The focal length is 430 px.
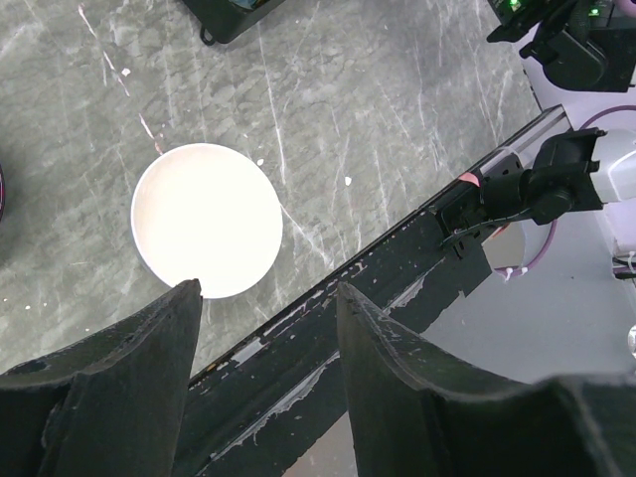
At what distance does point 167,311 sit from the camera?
0.11m

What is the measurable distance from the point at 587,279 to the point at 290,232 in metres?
0.56

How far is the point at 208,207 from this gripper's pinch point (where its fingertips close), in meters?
0.21

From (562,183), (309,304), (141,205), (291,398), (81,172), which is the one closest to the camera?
(141,205)

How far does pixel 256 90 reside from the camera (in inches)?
16.83

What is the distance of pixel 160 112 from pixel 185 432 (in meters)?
0.28

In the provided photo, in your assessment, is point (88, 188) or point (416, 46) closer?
point (88, 188)

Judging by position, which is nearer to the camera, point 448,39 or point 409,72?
point 409,72

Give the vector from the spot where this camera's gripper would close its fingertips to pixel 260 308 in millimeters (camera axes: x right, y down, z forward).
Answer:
(-36, 47, 251)

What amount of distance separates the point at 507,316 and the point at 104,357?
0.60 m

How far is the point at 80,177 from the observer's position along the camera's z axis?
0.33 metres

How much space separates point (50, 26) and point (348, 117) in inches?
11.78

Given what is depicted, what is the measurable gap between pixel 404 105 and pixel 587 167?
21.0 centimetres

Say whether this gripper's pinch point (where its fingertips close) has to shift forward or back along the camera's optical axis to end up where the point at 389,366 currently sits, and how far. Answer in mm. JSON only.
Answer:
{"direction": "back", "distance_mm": 70}

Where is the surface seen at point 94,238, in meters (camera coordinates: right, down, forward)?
(-0.177, 0.000, 0.327)

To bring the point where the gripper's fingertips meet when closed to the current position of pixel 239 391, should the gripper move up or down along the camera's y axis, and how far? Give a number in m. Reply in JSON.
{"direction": "down", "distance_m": 0.118}

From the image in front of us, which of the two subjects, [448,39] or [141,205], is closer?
[141,205]

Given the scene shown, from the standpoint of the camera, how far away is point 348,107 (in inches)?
19.35

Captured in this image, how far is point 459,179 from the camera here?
1.908 ft

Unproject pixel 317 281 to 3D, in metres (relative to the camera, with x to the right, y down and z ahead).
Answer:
(-0.001, 0.044, 0.439)

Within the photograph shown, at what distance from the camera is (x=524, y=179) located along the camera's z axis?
0.53 m

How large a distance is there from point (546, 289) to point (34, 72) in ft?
2.24

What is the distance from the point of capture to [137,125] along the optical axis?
357mm

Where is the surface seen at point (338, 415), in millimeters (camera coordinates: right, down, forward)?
(19, 176, 427)

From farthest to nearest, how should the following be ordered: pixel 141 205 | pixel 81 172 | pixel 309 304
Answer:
pixel 309 304, pixel 81 172, pixel 141 205

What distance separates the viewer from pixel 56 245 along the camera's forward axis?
31.1 centimetres

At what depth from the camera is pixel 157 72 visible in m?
0.37
